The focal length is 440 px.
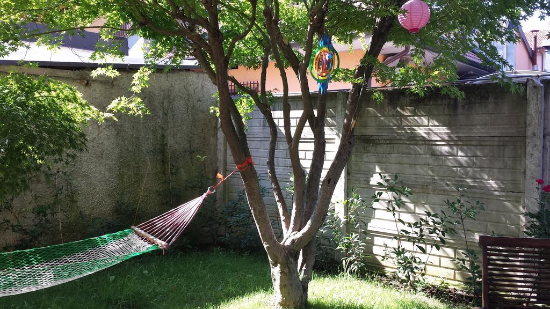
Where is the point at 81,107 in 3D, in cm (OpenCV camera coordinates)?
(-170, -42, 385)

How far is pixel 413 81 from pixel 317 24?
1124mm

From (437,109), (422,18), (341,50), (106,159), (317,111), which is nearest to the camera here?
(422,18)

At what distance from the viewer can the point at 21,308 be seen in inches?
126

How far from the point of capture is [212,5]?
291 cm

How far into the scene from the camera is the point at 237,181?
562 cm

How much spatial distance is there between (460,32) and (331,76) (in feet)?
3.61

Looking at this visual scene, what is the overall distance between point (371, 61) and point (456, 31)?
0.86 meters

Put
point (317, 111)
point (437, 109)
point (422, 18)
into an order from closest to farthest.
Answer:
1. point (422, 18)
2. point (317, 111)
3. point (437, 109)

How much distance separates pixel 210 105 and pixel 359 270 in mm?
2957

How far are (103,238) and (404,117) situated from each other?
2.90 metres

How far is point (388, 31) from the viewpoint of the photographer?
3404mm

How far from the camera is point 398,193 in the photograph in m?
4.09

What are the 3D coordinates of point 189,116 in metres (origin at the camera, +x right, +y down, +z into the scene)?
(-1.11, -0.49, 5.66)

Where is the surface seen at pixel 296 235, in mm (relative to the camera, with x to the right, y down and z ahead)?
(156, 583, 3139)

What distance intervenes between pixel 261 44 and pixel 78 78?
208 cm

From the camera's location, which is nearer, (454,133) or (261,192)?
(454,133)

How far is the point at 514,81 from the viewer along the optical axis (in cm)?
355

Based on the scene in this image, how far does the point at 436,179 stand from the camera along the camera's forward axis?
13.2 feet

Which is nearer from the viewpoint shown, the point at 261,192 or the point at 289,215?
the point at 289,215

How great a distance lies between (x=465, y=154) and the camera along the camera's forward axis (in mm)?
3863

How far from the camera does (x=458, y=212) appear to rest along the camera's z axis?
3.74 metres

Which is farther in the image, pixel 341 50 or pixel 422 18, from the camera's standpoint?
pixel 341 50
